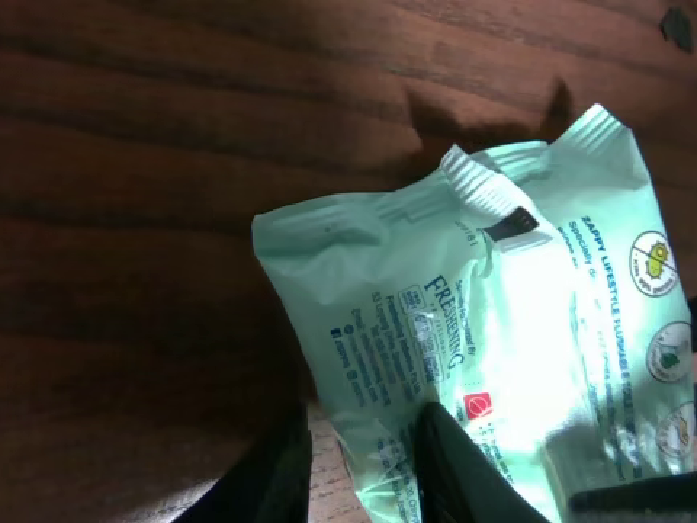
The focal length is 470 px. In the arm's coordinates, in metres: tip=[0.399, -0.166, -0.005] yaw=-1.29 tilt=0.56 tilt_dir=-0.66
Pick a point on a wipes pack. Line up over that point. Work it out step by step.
Wipes pack: pixel (478, 285)
Spot straight below the gripper: (353, 428)
Gap right in the picture ≈ 0.020 m
Gap up in the picture ≈ 0.031 m
Picture right, in the arm's axes = (cos(yaw), sin(yaw)) = (cos(-1.29), sin(-1.29)) = (0.277, -0.961)
Picture up, in the arm's axes = (-sin(yaw), cos(yaw)) = (0.961, 0.277)
Move = gap right × picture right + gap up × picture up = 0.020 × (0.277, -0.961) + 0.031 × (0.961, 0.277) = (0.035, -0.011) m
New position = tip + move = (0.399, -0.166) + (0.035, -0.011) = (0.434, -0.177) m
Distance to move = √(0.035² + (-0.011)²) = 0.037 m
Lined up before the move (within 0.02 m)? 0.037 ≥ 0.02, so no
